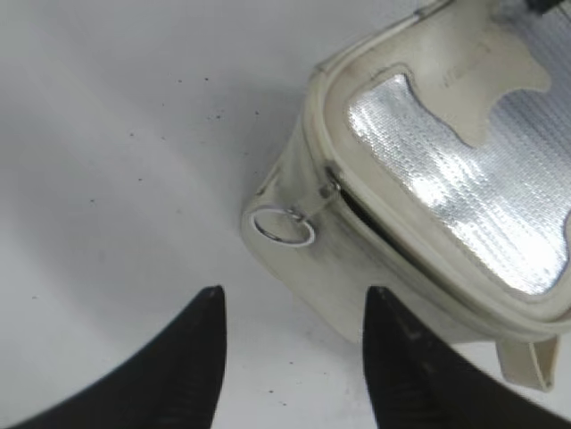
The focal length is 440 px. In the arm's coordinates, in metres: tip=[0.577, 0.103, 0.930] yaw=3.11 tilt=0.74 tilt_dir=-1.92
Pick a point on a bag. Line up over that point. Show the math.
Bag: pixel (419, 182)
Spot straight below the gripper: (214, 340)
Error right in the picture ≈ 0.067 m
Error up in the picture ≈ 0.063 m
Picture right, in the arm's axes = (cos(yaw), sin(yaw)) = (cos(3.11), sin(3.11)) = (-1.000, 0.032)
Picture up, in the arm's axes = (-sin(yaw), cos(yaw)) = (-0.032, -1.000)
Move = error right · picture right + error up · picture up = 0.067 · (-1.000, 0.032) + 0.063 · (-0.032, -1.000) = (-0.069, -0.061) m
Target = tip + move = (0.577, 0.103) + (-0.069, -0.061) = (0.508, 0.042) m
Length of the move = √((-0.069)² + (-0.061)²) = 0.092 m
Lined up before the move (within 0.02 m)? 0.092 ≥ 0.02, so no
